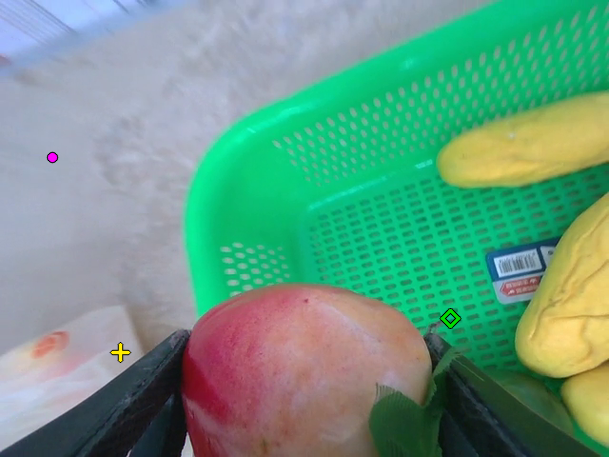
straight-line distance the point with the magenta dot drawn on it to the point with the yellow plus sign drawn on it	263 millimeters
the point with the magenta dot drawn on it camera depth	434 millimeters
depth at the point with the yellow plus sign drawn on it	310 millimeters
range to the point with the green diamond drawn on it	253 millimeters
